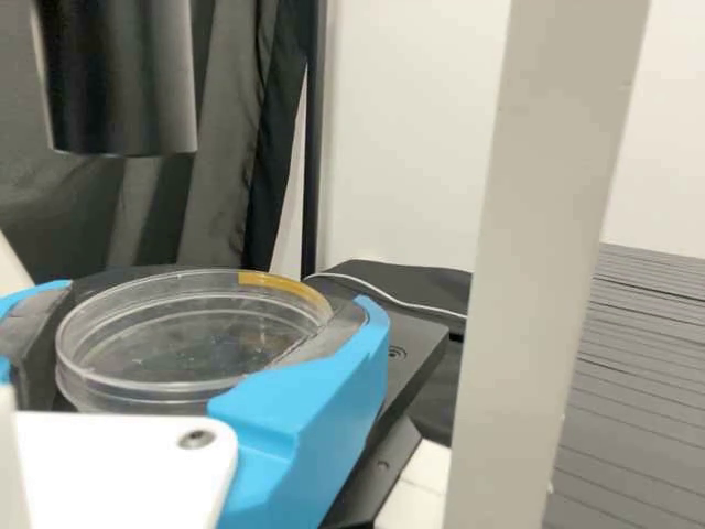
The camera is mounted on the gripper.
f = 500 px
Of pixel (x=454, y=27) and pixel (x=249, y=106), which sits deeper in the scene?
pixel (x=249, y=106)
nearer the camera? pixel (x=453, y=104) or pixel (x=268, y=79)
pixel (x=453, y=104)
pixel (x=425, y=144) further than 20 inches from cam
Return a boolean.
true
Depth to pixel (x=210, y=67), please.
40.5 inches
Where along the depth axis is pixel (x=465, y=95), counting from the camera?
35.3 inches
Find the distance between pixel (x=454, y=27) and pixel (x=249, y=106).
20.1 inches
